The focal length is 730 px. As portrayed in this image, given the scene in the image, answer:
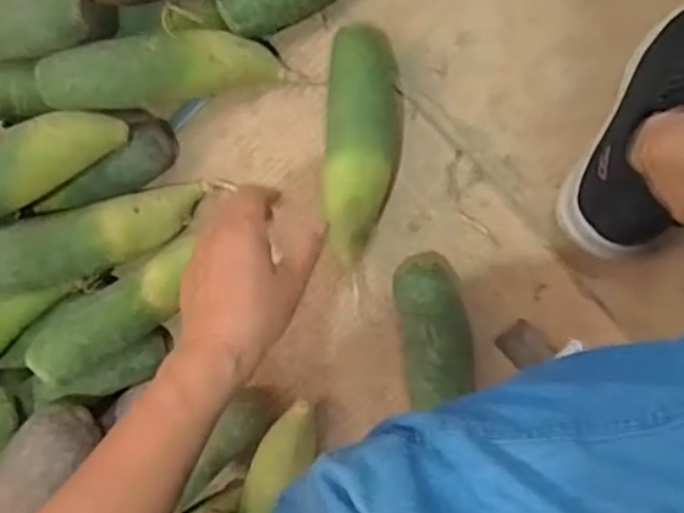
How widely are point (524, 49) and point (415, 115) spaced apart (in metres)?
0.105

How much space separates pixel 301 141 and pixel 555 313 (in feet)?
0.872

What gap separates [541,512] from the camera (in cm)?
26.3

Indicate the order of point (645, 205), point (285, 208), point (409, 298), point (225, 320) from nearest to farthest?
point (225, 320)
point (645, 205)
point (409, 298)
point (285, 208)

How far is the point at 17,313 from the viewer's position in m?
0.618

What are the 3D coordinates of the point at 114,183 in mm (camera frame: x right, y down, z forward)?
(-196, -63, 632)

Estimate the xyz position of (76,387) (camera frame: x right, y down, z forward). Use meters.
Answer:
(-0.227, 0.112, 0.633)

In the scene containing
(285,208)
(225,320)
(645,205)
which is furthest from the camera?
(285,208)

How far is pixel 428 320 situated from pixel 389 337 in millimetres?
75

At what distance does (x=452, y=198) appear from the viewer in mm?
630

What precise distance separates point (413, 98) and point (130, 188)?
259mm

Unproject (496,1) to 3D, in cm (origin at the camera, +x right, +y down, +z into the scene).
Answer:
(13.0, -21.4, 60.7)

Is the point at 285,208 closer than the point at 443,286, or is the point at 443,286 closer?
the point at 443,286

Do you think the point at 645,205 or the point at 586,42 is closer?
the point at 645,205

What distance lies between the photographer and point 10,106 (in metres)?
0.617

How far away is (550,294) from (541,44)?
0.689 feet

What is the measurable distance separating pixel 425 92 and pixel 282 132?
0.131 metres

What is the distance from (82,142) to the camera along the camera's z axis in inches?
23.02

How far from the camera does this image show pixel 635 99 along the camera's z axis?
54.0 centimetres

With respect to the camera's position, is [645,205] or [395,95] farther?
[395,95]

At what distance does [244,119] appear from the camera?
0.650 metres

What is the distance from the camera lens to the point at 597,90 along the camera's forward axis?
1.944ft

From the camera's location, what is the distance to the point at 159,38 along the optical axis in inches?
22.99
